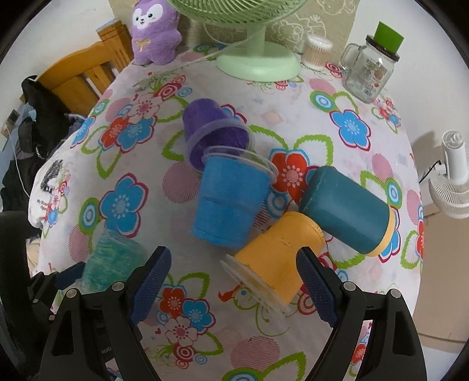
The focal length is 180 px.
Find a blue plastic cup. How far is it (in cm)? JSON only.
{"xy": [236, 179], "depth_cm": 14.6}
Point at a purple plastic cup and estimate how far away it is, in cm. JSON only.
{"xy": [209, 126], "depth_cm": 15.4}
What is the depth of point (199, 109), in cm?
18.3
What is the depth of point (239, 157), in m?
0.14
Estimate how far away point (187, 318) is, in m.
0.17
